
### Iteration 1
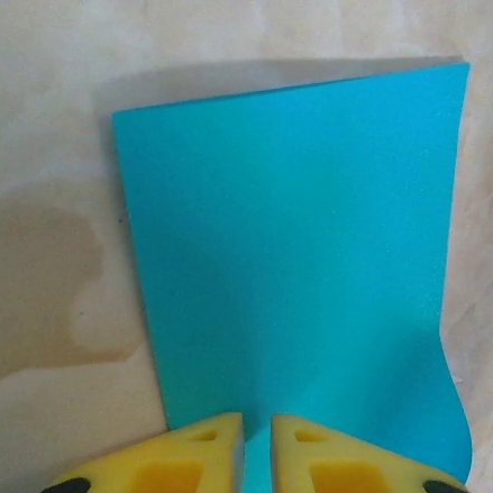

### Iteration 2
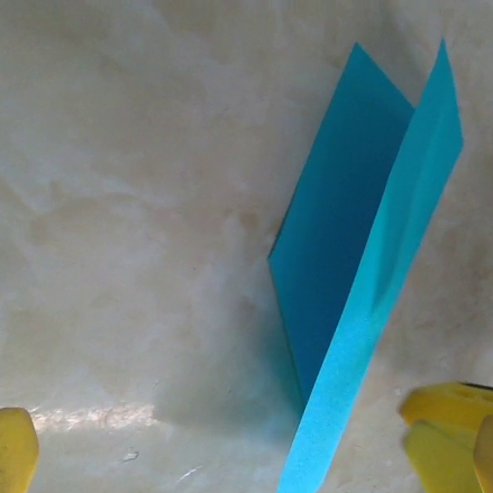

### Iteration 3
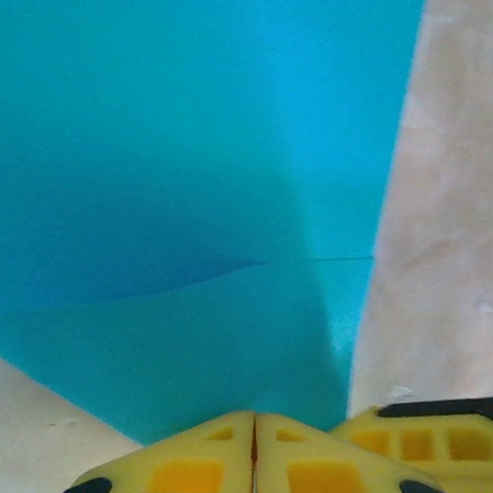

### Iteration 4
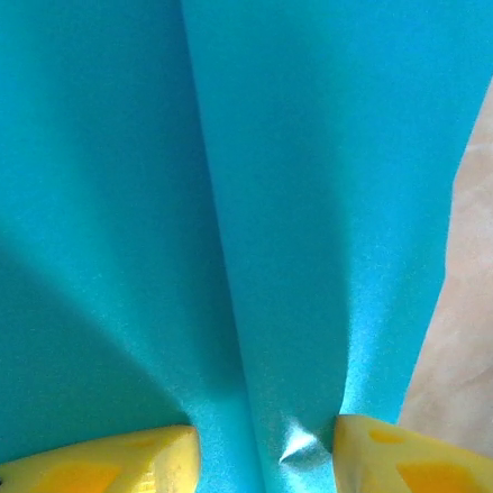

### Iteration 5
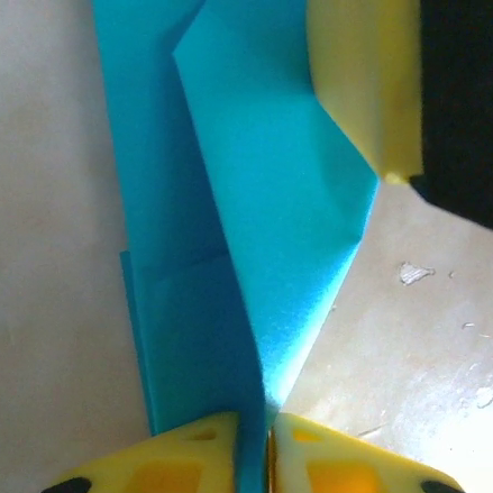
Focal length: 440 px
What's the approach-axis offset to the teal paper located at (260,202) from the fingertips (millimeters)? 8
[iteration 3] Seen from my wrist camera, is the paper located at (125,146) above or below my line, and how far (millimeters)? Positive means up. +58
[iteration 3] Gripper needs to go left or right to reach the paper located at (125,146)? left
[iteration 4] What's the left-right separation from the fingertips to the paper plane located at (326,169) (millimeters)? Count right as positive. +12
